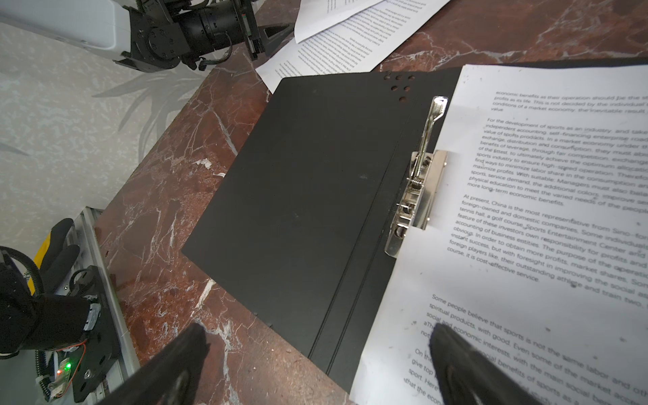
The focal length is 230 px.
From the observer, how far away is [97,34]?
0.273 meters

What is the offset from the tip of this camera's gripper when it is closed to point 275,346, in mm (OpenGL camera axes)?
(-36, -74, -119)

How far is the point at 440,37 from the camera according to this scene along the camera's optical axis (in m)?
0.278

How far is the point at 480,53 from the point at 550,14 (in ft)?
0.213

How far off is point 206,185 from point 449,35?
38.2cm

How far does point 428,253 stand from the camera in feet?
0.610

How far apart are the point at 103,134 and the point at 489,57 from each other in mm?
719

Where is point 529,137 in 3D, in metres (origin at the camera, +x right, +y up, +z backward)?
(0.176, 0.051, -0.187)

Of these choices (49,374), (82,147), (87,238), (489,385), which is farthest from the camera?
(82,147)

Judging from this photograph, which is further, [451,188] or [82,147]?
[82,147]

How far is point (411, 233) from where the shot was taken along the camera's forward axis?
198 mm

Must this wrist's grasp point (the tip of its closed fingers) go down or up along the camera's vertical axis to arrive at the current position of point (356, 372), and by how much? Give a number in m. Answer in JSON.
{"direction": "down", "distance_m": 0.071}

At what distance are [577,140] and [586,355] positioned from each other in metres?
0.140

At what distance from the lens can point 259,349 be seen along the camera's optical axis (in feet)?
0.720

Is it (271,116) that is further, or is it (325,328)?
(271,116)

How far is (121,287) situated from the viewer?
13.97 inches

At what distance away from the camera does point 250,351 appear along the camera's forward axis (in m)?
0.222

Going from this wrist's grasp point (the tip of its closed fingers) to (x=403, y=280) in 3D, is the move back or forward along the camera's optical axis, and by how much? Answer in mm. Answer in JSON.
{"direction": "forward", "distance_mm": 92}

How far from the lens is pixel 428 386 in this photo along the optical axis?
154mm

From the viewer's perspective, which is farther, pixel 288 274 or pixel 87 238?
pixel 87 238

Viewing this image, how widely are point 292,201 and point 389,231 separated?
118 mm

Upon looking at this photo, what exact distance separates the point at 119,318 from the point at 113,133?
1.355 feet

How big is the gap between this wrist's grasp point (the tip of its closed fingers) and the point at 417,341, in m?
0.113

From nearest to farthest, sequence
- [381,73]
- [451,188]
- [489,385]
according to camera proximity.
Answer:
[489,385] → [451,188] → [381,73]

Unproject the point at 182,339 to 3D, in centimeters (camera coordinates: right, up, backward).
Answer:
(-4.8, -4.6, -8.3)

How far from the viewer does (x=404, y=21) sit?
31.8 cm

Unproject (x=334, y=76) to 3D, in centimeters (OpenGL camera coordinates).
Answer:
(2.8, 17.3, -33.2)
